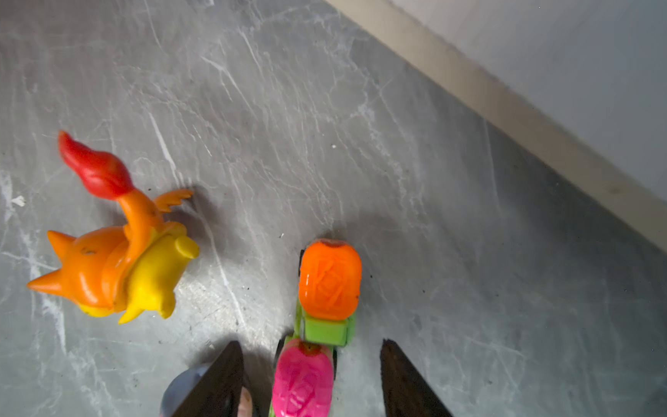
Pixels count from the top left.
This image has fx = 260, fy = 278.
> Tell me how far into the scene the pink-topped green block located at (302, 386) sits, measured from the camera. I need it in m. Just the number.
0.106
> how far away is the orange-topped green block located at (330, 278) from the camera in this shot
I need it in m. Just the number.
0.104
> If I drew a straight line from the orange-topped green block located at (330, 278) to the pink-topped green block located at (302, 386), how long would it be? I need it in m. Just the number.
0.044
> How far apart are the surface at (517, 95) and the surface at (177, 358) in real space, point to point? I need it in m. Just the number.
0.185
